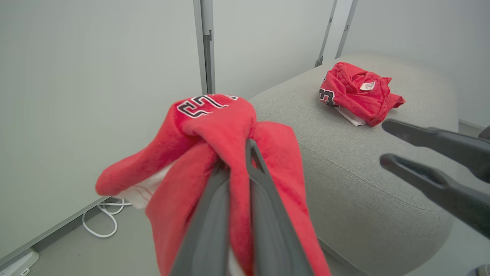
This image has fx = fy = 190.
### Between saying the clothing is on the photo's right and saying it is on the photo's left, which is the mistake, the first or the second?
the second

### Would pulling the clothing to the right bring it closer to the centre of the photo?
no

